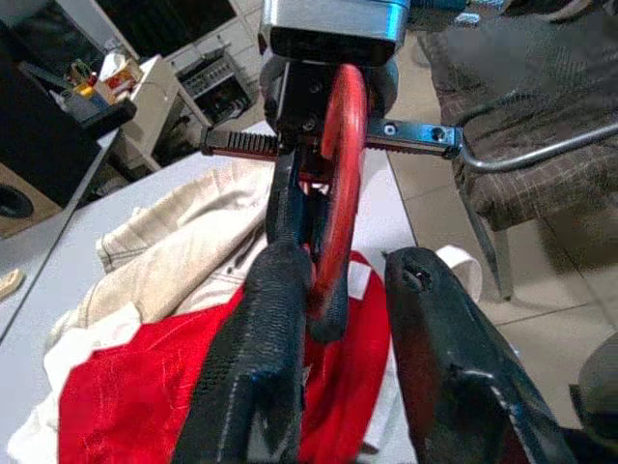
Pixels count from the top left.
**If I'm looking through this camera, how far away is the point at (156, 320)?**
The distance between the lens and the point at (156, 320) is 46.1 cm.

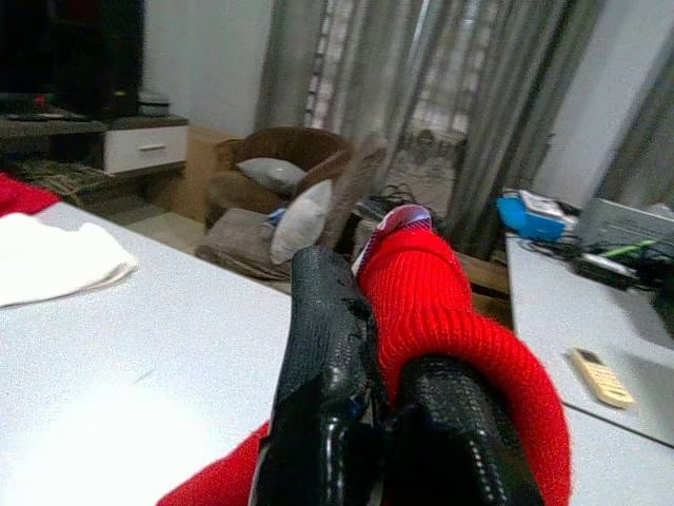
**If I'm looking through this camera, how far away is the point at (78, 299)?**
The distance between the lens and the point at (78, 299) is 58.2 cm.

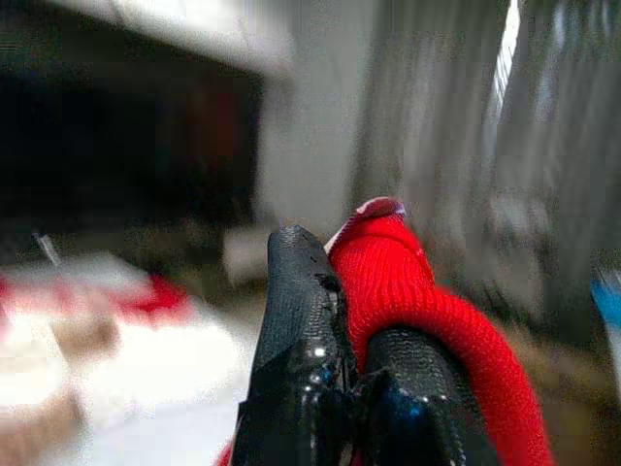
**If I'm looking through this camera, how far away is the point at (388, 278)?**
The distance between the lens and the point at (388, 278) is 7.6 cm.

